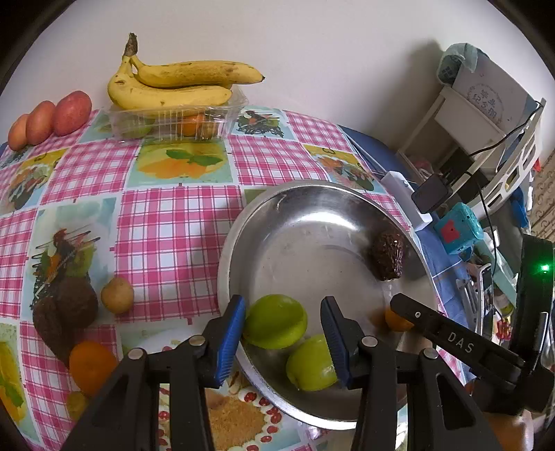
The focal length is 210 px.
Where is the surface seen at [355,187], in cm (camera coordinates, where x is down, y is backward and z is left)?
(-8.3, -28.8, -10.8)

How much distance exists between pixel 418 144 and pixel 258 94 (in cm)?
50.4

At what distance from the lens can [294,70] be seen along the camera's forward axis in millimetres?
312

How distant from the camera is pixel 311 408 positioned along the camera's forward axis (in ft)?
0.365

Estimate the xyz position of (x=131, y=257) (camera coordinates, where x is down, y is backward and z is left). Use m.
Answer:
(0.011, -0.144, 0.123)

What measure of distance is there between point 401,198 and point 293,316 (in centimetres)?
30.8

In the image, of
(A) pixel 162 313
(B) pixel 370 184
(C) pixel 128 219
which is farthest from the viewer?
(B) pixel 370 184

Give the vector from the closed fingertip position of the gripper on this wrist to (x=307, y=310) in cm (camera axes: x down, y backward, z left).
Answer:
(2.2, -4.7, -2.3)

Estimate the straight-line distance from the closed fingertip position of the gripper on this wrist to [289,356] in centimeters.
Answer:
5.5

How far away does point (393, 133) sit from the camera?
19.80 inches

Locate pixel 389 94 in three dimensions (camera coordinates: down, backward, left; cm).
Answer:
(-37.8, -38.6, -27.4)

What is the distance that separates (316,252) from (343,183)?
0.127m

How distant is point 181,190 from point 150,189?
34mm

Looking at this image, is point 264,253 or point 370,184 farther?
point 370,184

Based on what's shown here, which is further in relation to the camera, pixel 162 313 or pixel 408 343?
pixel 408 343

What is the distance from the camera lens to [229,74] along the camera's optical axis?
0.213 m

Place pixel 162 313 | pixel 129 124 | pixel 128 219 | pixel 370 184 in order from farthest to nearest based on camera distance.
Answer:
pixel 370 184, pixel 129 124, pixel 128 219, pixel 162 313

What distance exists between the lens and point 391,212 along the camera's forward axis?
0.291m

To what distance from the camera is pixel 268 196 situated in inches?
7.21

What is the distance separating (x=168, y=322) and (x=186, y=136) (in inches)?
8.62

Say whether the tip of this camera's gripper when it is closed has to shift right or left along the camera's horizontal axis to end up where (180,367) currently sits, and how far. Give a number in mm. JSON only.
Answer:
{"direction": "left", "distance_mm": 34}

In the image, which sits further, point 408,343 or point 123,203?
point 408,343

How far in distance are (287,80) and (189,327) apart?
1.427ft

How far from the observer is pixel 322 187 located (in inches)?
8.52

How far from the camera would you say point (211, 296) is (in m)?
0.156

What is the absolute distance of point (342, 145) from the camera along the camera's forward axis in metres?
0.379

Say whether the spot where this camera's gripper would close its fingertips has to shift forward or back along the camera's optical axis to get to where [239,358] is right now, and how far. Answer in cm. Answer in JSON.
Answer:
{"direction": "back", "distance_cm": 1.9}
